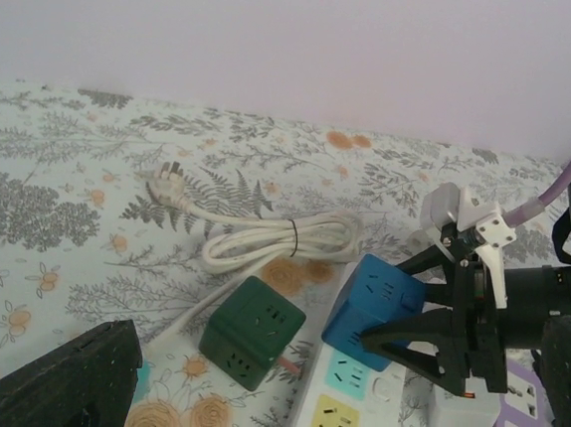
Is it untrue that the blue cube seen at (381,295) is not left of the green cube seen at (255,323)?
no
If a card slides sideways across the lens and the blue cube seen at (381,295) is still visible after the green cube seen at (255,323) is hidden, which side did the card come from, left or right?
left
